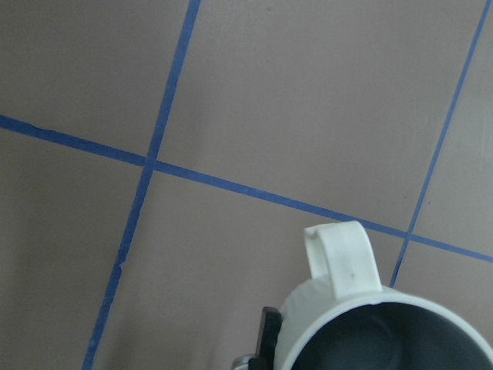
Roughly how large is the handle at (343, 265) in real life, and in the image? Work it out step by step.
Actual size ≈ 3.5 cm
Edge pixels: (335, 223), (349, 294)
Apparent size = √((349 − 335)² + (294 − 223)²) = 72 px
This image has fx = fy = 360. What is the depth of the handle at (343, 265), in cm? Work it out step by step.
Distance from the camera = focal length × actual size / apparent size = 360 × 3.5 / 72 = 17.5 cm
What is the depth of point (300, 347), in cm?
17.3
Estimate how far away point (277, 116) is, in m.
0.395
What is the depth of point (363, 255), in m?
0.178
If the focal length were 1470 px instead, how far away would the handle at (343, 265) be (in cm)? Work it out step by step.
Distance from the camera = focal length × actual size / apparent size = 1470 × 3.5 / 72 = 71.5 cm
